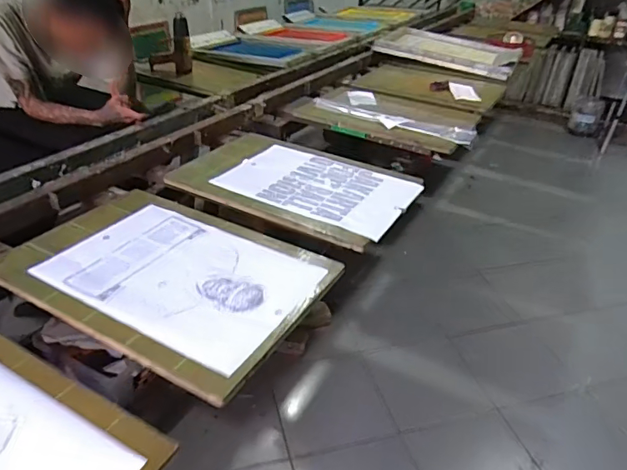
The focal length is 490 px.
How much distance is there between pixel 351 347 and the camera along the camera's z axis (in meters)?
2.10

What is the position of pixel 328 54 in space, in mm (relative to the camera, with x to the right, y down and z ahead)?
(73, -852, 2324)

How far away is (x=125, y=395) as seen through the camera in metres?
1.46

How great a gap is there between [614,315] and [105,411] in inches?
77.53

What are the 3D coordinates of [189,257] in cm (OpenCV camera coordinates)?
(-25.4, 4.7, 101.1)

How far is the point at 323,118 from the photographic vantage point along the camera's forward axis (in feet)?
5.67

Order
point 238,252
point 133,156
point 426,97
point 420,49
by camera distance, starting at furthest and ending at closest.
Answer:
1. point 420,49
2. point 426,97
3. point 133,156
4. point 238,252

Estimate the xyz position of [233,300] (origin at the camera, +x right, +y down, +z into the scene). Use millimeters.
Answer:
(-146, 120, 903)

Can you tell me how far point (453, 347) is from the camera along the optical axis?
220.9 centimetres

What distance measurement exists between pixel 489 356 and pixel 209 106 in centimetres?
154.0

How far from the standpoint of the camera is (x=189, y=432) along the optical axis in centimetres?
162.8

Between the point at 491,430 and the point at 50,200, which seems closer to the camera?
the point at 50,200

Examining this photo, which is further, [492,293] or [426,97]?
[492,293]

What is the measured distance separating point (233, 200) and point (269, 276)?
321mm

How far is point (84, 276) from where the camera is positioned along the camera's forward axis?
942mm

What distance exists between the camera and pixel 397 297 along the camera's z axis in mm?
2394

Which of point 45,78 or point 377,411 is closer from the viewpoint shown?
point 45,78

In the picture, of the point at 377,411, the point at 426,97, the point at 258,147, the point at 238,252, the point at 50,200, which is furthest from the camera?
the point at 426,97

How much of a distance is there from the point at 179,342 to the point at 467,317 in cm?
182.7

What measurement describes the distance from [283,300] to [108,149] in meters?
0.80

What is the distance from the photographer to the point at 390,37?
248.6 cm

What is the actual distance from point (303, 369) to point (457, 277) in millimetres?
1018

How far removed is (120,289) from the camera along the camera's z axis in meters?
0.92
